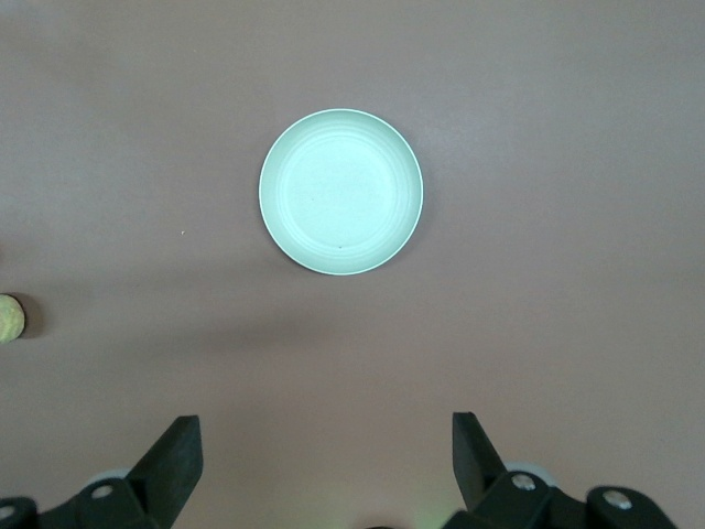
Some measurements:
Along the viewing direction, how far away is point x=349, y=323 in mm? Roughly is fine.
636 millimeters.
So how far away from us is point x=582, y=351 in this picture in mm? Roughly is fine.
650 millimeters.
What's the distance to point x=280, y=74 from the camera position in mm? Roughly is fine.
575 millimeters.
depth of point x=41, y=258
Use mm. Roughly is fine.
611 millimeters.
